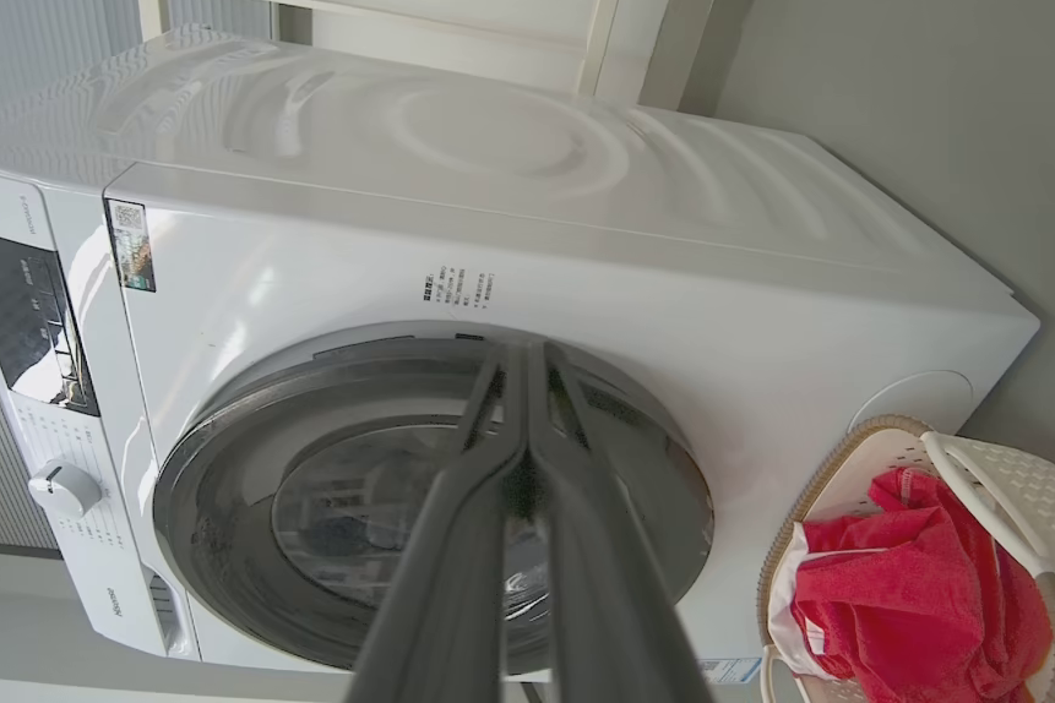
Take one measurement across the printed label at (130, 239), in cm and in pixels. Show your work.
Real span: about 6.1 cm
Opposite edges: (125, 202), (138, 289)
Span in the image = sqrt((138 - 125)^2 + (289 - 202)^2) = 88 px
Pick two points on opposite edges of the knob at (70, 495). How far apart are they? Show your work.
Real span: about 5.3 cm
Opposite edges: (43, 468), (86, 511)
Span in the image = sqrt((86 - 43)^2 + (511 - 468)^2) = 61 px
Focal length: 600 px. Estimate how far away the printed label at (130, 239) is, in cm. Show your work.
Distance from the camera = focal length * real span / span in the image = 600 * 6.1 / 88 = 41.6 cm
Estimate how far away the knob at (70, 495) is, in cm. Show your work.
Distance from the camera = focal length * real span / span in the image = 600 * 5.3 / 61 = 52.1 cm
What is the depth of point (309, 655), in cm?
61.8
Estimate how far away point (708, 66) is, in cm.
110.3
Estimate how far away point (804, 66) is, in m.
0.871
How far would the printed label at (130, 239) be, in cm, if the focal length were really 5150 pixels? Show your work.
Distance from the camera = focal length * real span / span in the image = 5150 * 6.1 / 88 = 357.0 cm
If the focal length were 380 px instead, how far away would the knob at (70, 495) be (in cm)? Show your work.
Distance from the camera = focal length * real span / span in the image = 380 * 5.3 / 61 = 33.0 cm
